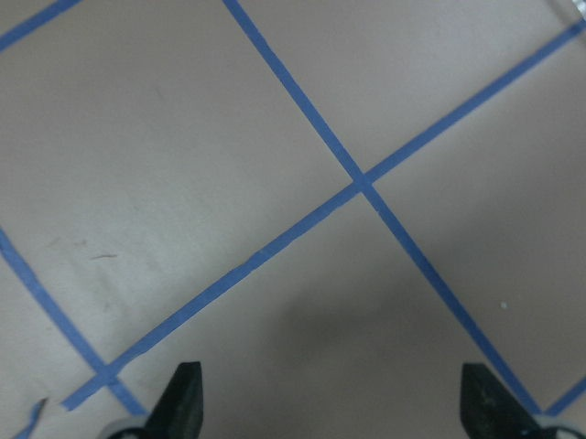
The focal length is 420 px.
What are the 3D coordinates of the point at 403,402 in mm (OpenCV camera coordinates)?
(84, 142, 331)

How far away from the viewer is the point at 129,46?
32.0 centimetres

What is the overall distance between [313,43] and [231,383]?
0.271 meters

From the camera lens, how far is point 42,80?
314 mm

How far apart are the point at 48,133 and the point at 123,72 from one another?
7.1 centimetres

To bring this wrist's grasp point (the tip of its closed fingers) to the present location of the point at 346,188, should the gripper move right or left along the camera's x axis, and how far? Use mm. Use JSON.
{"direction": "right", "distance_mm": 27}

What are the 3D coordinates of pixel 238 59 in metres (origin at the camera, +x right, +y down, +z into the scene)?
(-0.044, -0.125, 0.327)

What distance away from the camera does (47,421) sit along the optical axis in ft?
1.009

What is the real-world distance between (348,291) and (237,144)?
0.467 feet

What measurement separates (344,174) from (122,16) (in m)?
0.207

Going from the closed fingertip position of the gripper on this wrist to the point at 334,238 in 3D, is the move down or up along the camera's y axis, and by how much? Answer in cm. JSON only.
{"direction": "up", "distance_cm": 4.4}

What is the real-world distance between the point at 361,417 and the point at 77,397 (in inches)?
8.36

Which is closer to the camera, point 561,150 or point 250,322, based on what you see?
point 250,322

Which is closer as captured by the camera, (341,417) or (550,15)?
(341,417)

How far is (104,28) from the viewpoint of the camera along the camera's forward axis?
12.56 inches

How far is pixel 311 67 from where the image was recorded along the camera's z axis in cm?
33.4

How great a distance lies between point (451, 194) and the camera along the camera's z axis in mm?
339

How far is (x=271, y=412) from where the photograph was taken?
0.322m

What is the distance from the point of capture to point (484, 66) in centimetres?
34.6

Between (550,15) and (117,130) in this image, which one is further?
(550,15)

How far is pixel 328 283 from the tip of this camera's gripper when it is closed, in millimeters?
169

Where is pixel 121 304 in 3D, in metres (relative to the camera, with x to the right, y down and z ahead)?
(-0.129, 0.061, 0.314)

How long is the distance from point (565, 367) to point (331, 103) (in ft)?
0.934

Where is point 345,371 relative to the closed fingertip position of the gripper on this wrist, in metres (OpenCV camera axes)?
(0.026, 0.059, 0.167)

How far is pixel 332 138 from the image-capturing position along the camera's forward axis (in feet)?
1.090
